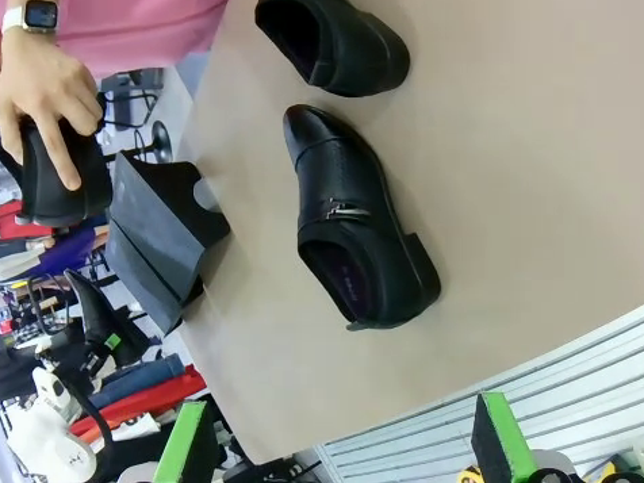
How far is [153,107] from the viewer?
130.81 inches

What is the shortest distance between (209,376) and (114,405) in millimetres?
915

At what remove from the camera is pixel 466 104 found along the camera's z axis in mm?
409

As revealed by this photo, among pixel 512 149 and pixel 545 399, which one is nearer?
pixel 512 149

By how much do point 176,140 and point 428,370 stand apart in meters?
2.953

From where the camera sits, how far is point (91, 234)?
446.2 centimetres

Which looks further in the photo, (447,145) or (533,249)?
(447,145)

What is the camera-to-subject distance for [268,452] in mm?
1013

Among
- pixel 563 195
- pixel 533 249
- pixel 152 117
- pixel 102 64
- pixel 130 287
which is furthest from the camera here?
pixel 152 117

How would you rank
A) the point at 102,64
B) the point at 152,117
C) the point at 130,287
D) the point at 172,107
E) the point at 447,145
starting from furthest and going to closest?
the point at 152,117 > the point at 172,107 > the point at 130,287 > the point at 102,64 > the point at 447,145

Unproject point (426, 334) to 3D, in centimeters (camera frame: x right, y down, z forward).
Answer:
(11.6, 10.3, 53.1)

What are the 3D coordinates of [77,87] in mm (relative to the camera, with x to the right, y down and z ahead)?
(-254, -163, 454)

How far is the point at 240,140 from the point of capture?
716 mm

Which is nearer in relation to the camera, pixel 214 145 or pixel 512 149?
pixel 512 149

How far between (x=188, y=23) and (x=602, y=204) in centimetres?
60.7

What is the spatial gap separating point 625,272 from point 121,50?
0.686 m

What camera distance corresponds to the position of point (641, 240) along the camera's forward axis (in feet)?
1.035

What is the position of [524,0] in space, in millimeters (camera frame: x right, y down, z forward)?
(157, -191, 333)

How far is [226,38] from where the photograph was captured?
26.27 inches

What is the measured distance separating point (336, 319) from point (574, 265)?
1.172 ft

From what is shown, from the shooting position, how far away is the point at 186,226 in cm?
79.5

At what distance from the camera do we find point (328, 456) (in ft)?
3.638

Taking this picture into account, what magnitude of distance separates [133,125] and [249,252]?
10.850ft
